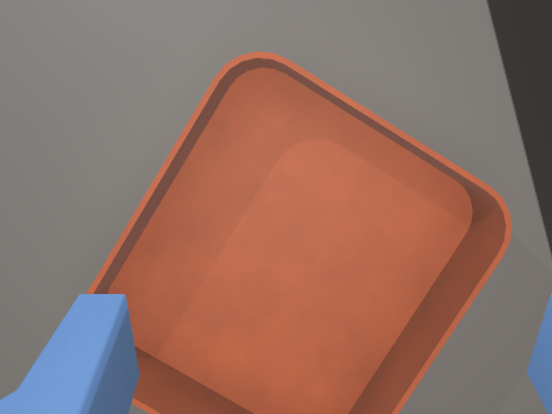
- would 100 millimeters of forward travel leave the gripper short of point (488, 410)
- Yes
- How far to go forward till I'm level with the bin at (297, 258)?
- Estimated 29.1 centimeters.
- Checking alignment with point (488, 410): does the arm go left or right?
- Right for point (488, 410).
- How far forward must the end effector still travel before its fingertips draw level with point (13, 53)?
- 35.8 centimeters forward.
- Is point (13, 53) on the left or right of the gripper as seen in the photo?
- Confirmed: left.
